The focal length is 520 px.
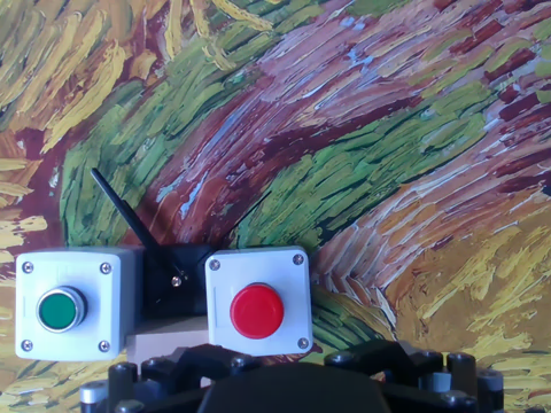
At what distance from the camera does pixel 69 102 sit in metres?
0.424

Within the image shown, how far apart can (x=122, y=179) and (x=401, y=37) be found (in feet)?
0.835

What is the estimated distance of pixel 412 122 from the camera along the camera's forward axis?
0.419 m

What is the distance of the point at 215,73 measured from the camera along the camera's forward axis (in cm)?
42.0

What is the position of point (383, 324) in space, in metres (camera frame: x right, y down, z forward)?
(0.089, 0.096, 0.421)

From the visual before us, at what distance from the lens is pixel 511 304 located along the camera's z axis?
418 millimetres

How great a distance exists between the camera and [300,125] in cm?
42.2

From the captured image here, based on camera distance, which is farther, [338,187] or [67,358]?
[338,187]

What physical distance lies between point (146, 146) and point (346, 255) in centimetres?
18.5

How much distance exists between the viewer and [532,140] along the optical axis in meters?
0.416

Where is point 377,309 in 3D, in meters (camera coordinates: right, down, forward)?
(0.083, 0.084, 0.421)

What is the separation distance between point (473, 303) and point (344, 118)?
0.605ft

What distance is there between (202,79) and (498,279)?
29.1 centimetres

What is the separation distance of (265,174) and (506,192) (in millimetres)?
198

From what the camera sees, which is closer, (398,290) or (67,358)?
(67,358)

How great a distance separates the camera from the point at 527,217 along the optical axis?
41.7 centimetres

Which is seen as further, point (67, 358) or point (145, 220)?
point (145, 220)

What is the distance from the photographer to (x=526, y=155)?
416 millimetres

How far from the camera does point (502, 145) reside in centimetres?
41.7

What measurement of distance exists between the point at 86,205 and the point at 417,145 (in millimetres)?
272

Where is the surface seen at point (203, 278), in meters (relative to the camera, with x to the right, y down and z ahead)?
(-0.056, 0.056, 0.411)
